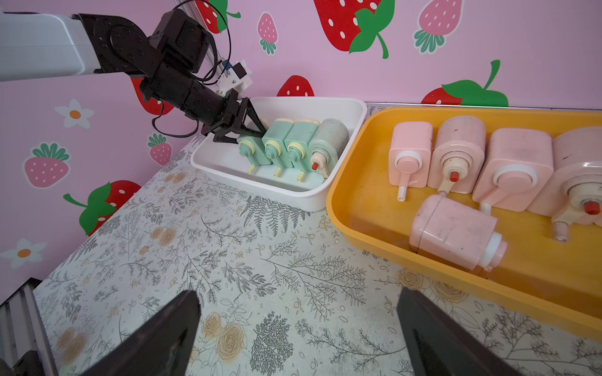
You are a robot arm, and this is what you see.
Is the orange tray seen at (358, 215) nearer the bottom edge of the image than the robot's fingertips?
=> No.
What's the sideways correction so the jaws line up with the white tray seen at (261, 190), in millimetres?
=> 68 millimetres to the left.
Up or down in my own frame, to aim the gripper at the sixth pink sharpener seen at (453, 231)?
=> Down.
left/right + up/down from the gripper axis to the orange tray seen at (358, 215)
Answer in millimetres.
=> 97 millimetres to the right, 107 millimetres down.
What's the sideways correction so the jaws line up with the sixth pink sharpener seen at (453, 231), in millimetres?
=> 154 millimetres to the right.
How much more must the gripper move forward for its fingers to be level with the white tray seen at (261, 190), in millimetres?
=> 273 millimetres.
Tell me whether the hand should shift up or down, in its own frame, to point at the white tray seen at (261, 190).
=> Down.
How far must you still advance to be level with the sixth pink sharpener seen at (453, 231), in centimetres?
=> 10.8 centimetres.
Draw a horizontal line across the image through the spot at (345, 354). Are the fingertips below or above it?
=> Above.
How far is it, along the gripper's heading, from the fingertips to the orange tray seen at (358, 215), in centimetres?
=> 22.5 centimetres.
